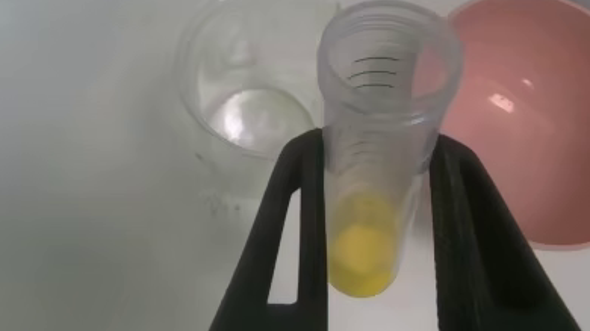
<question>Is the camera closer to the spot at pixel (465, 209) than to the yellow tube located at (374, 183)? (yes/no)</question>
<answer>yes</answer>
